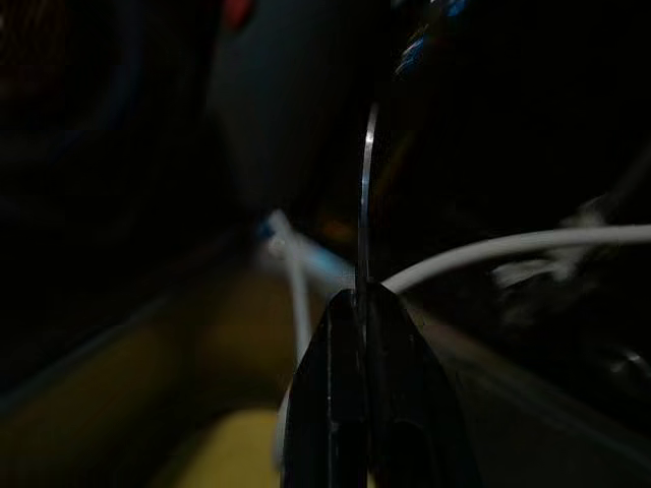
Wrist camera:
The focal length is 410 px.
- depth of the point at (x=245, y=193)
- 37.7 centimeters
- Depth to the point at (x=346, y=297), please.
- 10.5 centimeters
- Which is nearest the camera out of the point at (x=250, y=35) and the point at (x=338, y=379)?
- the point at (x=338, y=379)
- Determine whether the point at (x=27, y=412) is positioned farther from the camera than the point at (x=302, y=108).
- no
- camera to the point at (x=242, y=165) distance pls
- 35.8 centimeters
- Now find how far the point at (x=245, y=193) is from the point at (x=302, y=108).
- 9.3 centimeters
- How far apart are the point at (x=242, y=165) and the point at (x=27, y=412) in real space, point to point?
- 22.6 centimeters
